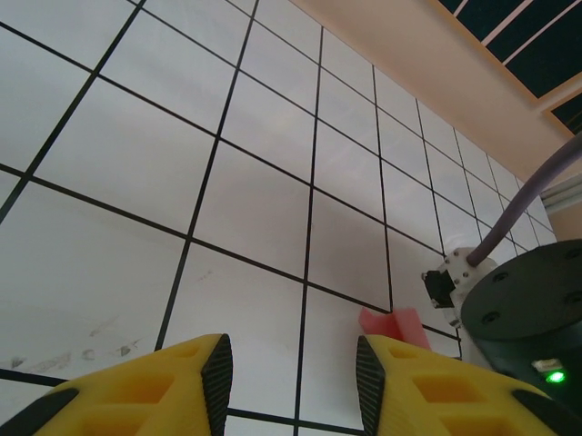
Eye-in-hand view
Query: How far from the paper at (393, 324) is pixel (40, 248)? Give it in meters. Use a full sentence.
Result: As the crow flies, pixel (40, 248) to the paper at (393, 324) is 0.271m.
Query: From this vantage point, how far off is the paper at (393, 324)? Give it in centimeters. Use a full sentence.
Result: The paper at (393, 324) sits 31.8cm from the camera.
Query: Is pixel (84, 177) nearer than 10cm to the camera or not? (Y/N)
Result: N.
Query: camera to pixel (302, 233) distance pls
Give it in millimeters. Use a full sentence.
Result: The distance from the camera to pixel (302, 233) is 311mm.
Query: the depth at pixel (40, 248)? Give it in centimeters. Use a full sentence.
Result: Pixel (40, 248) is at a depth of 19.3cm.
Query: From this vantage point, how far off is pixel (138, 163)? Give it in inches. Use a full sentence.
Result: Measured from the camera, pixel (138, 163) is 9.8in away.
